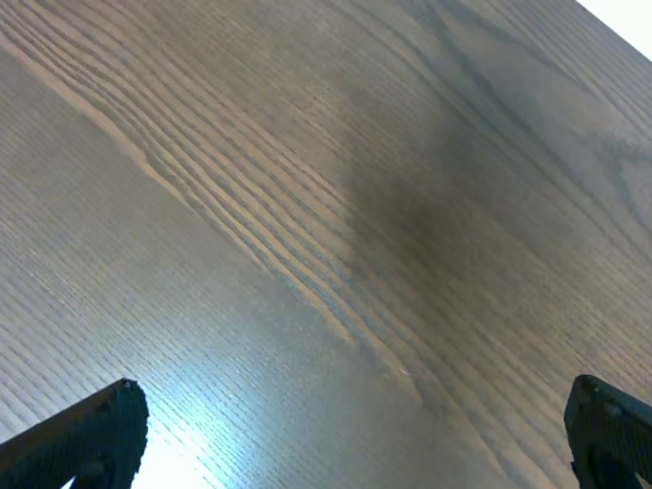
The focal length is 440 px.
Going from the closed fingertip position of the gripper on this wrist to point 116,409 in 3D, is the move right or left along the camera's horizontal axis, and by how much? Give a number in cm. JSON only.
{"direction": "left", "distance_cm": 4.4}

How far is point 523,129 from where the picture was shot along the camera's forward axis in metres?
0.350

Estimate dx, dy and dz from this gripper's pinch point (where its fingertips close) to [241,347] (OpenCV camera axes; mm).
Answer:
(-62, 37, 211)

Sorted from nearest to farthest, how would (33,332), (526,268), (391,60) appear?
1. (33,332)
2. (526,268)
3. (391,60)

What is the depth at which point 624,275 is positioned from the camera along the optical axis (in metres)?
0.333

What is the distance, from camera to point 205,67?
1.119 ft

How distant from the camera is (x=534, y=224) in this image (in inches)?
13.21

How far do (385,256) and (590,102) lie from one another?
0.222 metres

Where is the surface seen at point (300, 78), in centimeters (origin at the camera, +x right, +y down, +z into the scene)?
(-1.9, -13.0, 34.5)

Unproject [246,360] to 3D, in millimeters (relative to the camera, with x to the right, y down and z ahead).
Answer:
(-54, 80, 304)

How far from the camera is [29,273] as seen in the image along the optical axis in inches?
12.05

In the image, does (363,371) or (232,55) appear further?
(232,55)

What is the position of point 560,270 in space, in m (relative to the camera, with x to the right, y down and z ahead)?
(0.181, 0.020, 0.330)

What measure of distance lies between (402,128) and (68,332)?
279 mm

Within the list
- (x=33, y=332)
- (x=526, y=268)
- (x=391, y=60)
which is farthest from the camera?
(x=391, y=60)

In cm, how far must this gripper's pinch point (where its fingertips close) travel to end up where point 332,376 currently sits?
21.9

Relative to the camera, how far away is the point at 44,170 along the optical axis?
31.9cm

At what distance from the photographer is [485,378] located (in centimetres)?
31.2

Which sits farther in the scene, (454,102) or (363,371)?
(454,102)

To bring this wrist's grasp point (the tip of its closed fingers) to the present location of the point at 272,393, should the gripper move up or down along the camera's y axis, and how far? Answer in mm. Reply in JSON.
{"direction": "down", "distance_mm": 67}

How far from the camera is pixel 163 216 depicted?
12.55 inches

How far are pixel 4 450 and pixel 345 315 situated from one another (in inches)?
10.09

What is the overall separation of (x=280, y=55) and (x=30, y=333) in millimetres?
267

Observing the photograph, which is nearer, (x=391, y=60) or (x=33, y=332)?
(x=33, y=332)

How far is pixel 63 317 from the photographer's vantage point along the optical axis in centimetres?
30.2

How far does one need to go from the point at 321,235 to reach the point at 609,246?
228 mm

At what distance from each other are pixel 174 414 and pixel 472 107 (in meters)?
0.317
